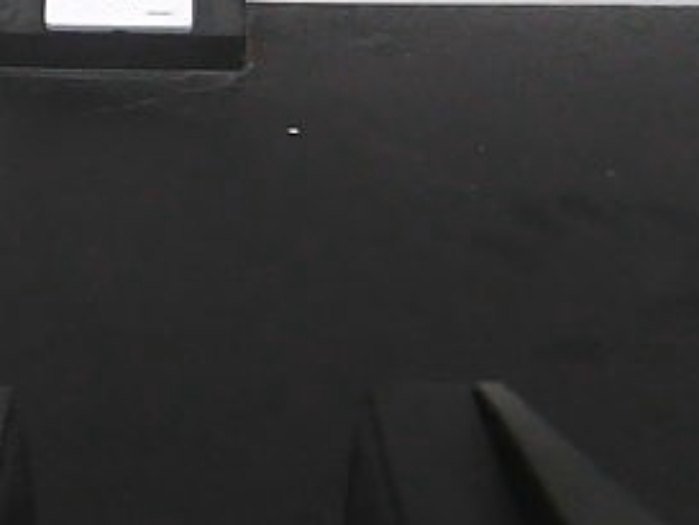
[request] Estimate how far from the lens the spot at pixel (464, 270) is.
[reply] The depth is 59.3 centimetres.
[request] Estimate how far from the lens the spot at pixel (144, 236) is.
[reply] The depth is 59.0 centimetres.
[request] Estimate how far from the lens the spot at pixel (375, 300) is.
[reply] The depth is 56.9 centimetres.
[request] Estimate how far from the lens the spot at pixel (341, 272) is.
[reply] The depth is 58.3 centimetres.
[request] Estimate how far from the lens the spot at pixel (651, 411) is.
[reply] The depth is 53.3 centimetres.
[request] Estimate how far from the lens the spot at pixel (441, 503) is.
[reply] The depth is 10.0 centimetres.
